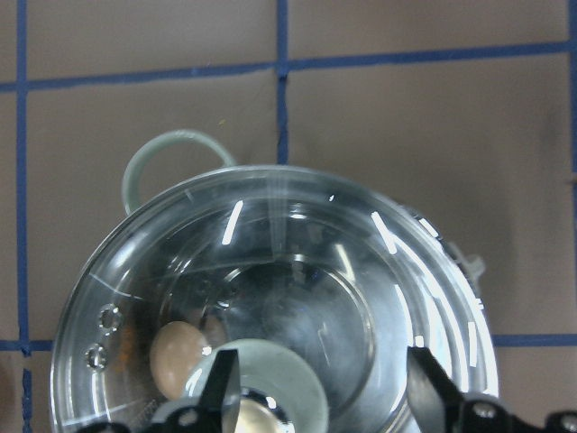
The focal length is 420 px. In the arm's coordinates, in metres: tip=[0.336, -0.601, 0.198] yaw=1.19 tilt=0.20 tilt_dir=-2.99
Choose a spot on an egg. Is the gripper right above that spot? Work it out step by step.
Egg: at (178, 345)
Going straight down, the gripper lands at: (329, 311)
Error right in the image: about -0.104 m
Error up in the image: about -0.018 m
Image right, in the arm's axes = (cos(yaw), sin(yaw)) = (cos(1.19), sin(1.19)) = (0.372, 0.928)
Image up, in the arm's axes = (-sin(yaw), cos(yaw)) = (-0.928, 0.372)
Move = error right * image right + error up * image up = -0.104 * (0.372, 0.928) + (-0.018) * (-0.928, 0.372) = (-0.022, -0.103) m
New position = tip + move = (0.336, -0.601) + (-0.022, -0.103) = (0.314, -0.704) m
Length of the move = sqrt((-0.022)^2 + (-0.103)^2) = 0.105 m
Lined up (within 0.02 m)? 0.105 >= 0.02, so no
